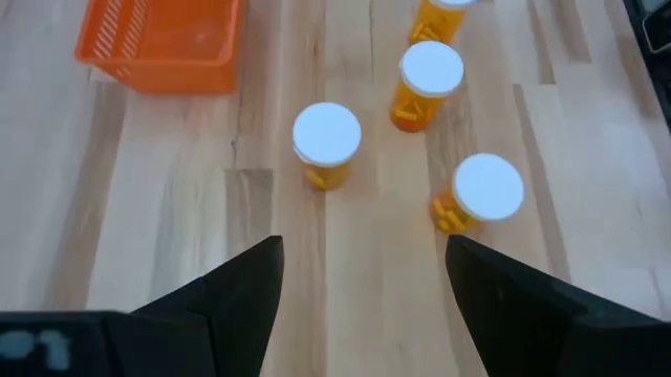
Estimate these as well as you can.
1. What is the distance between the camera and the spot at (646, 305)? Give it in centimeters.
approx. 26.2 centimeters
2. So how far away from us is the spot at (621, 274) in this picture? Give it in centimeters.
approx. 26.9 centimeters
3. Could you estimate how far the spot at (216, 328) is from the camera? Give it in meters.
approx. 0.062 meters
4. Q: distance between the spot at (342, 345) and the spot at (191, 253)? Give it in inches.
approx. 5.2 inches
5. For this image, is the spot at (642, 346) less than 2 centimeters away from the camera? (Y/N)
N
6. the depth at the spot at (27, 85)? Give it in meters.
approx. 0.297 meters
